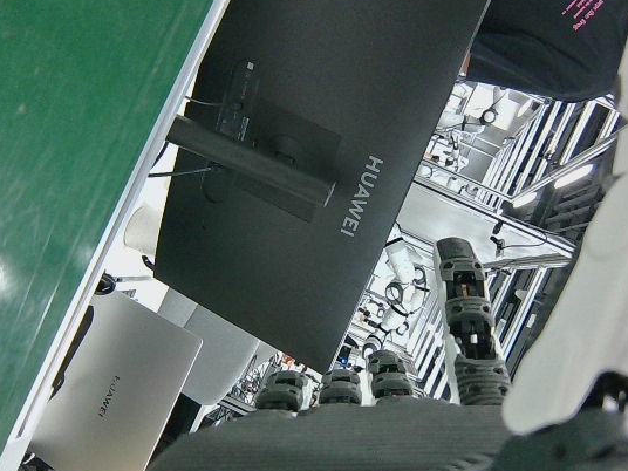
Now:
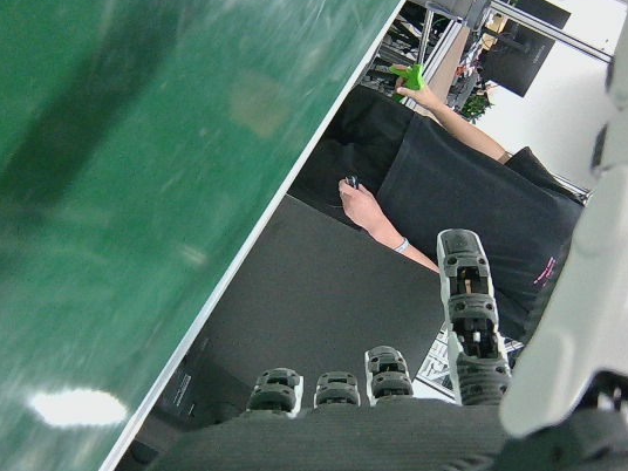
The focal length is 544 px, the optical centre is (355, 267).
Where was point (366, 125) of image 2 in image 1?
out of view
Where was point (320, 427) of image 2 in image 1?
on the gripper
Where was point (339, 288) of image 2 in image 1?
[376, 9]
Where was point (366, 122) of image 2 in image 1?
out of view
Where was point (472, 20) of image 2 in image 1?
out of view
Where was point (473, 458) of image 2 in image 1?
on the gripper
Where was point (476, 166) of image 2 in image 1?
out of view
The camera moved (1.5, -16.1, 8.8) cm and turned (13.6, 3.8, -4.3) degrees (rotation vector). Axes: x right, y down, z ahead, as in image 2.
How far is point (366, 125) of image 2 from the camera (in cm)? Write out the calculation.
Match in image 1: out of view, so can't triangulate
Depth by eye ≈ 134.7 cm
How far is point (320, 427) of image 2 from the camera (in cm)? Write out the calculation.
Match in image 1: it moves with the camera, so can't triangulate
Depth by eye ≈ 9.3 cm
